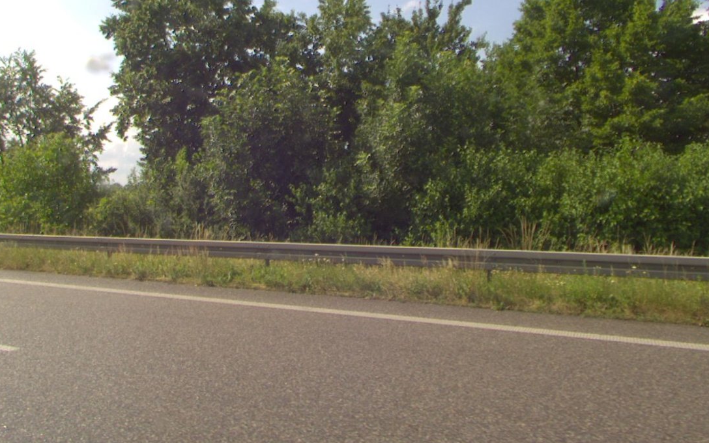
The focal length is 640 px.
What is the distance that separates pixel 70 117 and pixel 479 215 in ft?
96.3

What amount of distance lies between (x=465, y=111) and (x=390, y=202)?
464 centimetres

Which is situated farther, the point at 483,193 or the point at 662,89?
the point at 662,89

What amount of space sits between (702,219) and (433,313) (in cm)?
554

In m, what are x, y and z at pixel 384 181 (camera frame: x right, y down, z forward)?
(0.65, -0.93, 15.47)

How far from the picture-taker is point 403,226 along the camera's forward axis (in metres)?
14.6

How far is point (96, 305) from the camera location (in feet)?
29.3

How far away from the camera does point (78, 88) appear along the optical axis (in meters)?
33.8

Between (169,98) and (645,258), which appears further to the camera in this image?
(169,98)

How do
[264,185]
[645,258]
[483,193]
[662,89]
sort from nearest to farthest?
[645,258]
[483,193]
[264,185]
[662,89]

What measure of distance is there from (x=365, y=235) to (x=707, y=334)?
7131mm

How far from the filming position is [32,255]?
13714mm

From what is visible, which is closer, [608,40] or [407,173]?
[407,173]

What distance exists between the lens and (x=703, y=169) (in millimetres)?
12078

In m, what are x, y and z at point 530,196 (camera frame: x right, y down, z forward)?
(3.32, -0.48, 13.04)

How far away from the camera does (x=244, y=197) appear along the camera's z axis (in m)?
15.5

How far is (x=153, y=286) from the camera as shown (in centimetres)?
1115

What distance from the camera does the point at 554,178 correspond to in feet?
42.3

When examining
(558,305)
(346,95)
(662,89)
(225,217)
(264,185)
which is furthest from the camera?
(346,95)

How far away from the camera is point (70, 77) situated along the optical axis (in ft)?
120

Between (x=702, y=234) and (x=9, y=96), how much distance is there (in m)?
31.2

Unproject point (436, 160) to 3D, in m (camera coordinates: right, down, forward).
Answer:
(1.66, -1.23, 13.76)

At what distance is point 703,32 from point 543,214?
31.4ft
